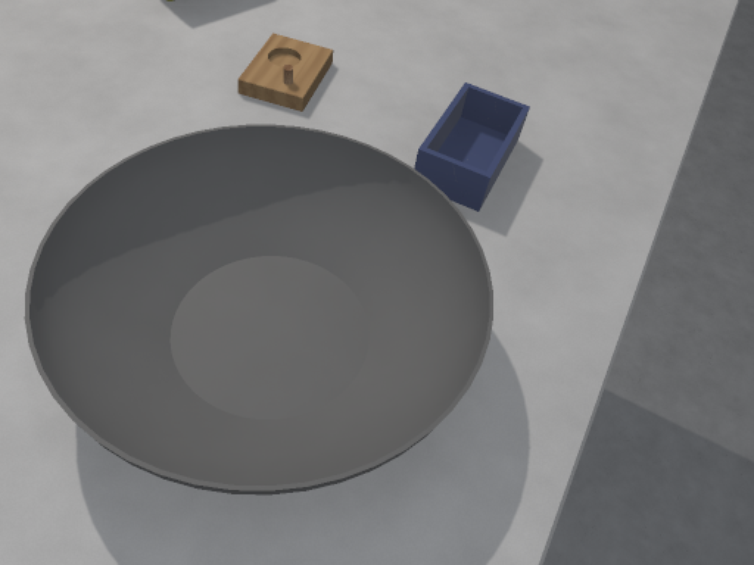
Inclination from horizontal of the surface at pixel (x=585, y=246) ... 0°
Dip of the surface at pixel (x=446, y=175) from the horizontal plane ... 90°
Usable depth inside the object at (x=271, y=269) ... 4.9 cm
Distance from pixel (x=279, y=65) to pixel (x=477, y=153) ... 15.6 cm
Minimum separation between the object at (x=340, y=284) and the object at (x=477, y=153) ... 4.4 cm
